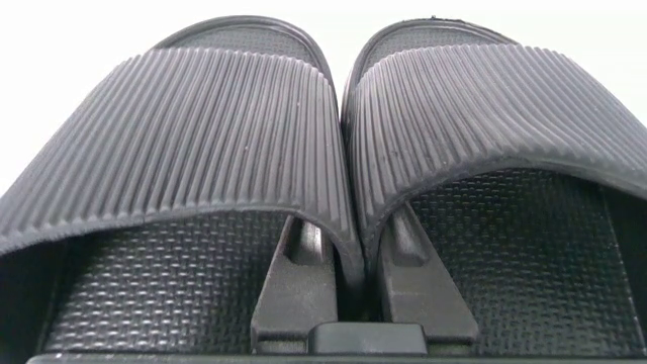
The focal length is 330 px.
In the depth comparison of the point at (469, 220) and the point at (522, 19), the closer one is the point at (469, 220).
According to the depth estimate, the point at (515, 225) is 111 millimetres from the camera.
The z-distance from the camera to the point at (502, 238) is 109 millimetres.
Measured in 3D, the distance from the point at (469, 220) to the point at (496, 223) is 11 millimetres.
